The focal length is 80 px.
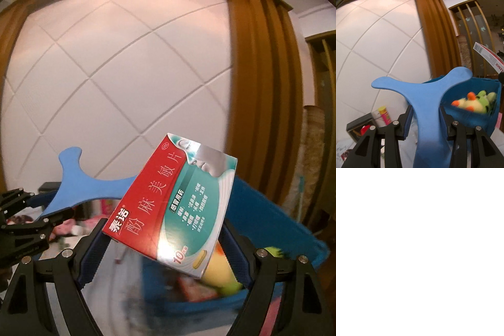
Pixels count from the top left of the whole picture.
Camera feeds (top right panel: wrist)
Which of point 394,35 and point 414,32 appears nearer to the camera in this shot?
point 394,35

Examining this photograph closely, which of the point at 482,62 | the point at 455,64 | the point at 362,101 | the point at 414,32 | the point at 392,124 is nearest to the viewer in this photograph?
the point at 392,124

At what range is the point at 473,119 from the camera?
0.544ft

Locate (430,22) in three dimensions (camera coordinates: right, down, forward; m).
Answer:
(0.099, -0.683, 0.679)

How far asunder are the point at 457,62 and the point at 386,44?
0.862 meters

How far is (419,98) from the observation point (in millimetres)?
124

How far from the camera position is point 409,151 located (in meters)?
0.350

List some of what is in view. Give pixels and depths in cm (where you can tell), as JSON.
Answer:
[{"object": "dark box", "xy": [359, 126]}, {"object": "blue bin", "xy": [475, 120], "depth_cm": 16.1}, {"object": "white tiled wall", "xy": [367, 51], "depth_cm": 51.6}, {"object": "blue three-armed flat toy", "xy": [423, 95], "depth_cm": 12.8}]

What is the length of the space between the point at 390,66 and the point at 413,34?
41.6 cm

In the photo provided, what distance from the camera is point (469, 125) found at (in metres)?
0.165

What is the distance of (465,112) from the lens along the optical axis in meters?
0.194

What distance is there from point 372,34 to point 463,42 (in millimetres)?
1198

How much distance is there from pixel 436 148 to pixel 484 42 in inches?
61.39

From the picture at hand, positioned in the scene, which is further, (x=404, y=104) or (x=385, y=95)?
(x=404, y=104)

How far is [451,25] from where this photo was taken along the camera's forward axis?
80.9cm

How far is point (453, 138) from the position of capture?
59 millimetres

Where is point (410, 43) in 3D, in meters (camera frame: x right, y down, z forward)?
(-0.096, -0.400, 0.722)

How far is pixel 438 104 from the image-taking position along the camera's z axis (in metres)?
0.116
